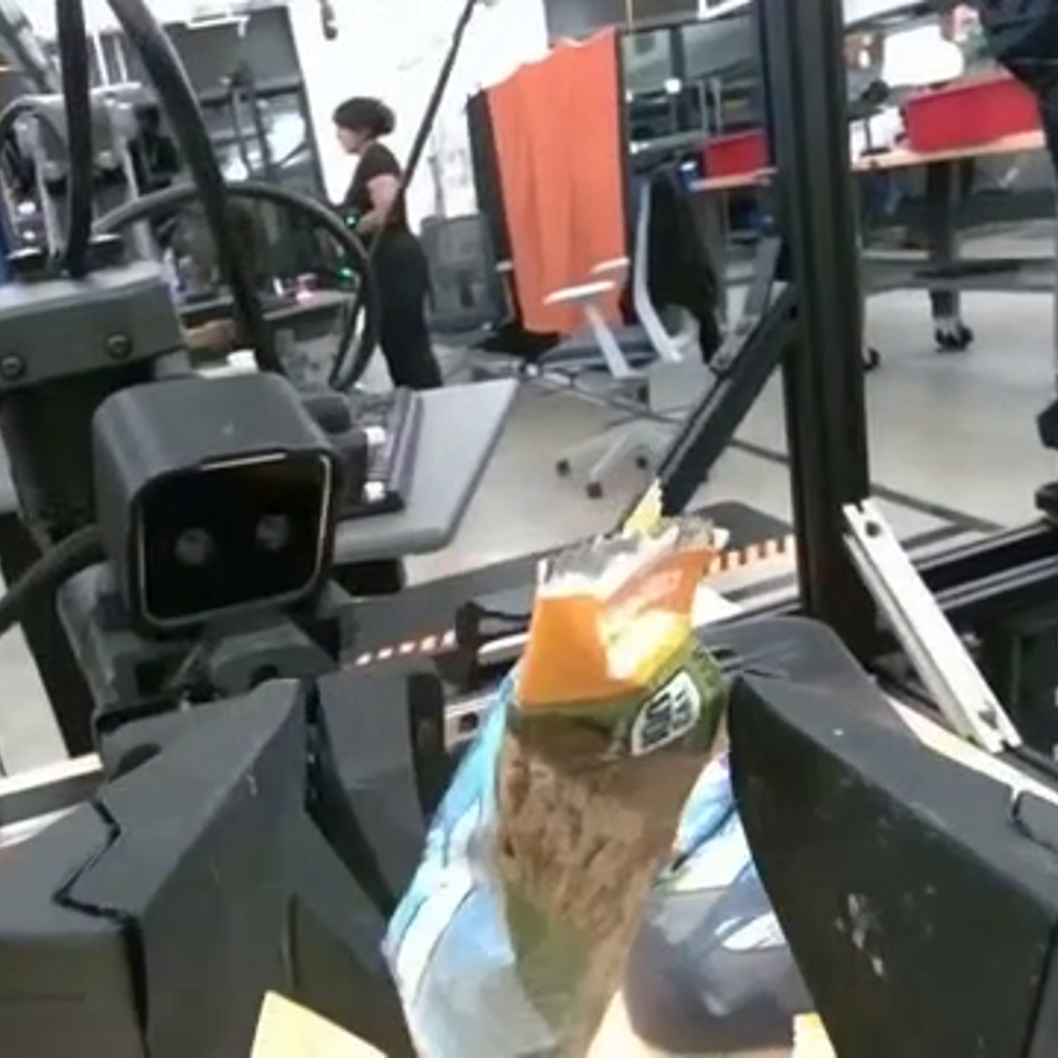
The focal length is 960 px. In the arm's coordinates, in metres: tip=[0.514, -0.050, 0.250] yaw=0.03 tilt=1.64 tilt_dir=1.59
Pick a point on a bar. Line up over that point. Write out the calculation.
Bar: pixel (577, 771)
Where the gripper would land: (554, 929)
Gap right in the picture ≈ 0.006 m
Gap up in the picture ≈ -0.011 m, ignoring height (the point only appears above the landing spot because of the viewpoint)
Picture right, in the arm's axes = (cos(yaw), sin(yaw)) = (cos(0.03), sin(0.03)) = (1.000, 0.030)
Picture up, in the arm's axes = (-sin(yaw), cos(yaw)) = (-0.030, 1.000)
Move = gap right × picture right + gap up × picture up = 0.006 × (1.000, 0.030) + (-0.011) × (-0.030, 1.000) = (0.006, -0.011) m
Goal = tip + move = (0.514, -0.050) + (0.006, -0.011) = (0.520, -0.061) m
Length of the move = √(0.006² + (-0.011)²) = 0.013 m
Lined up before moving (within 0.02 m)? 0.013 < 0.02, so yes
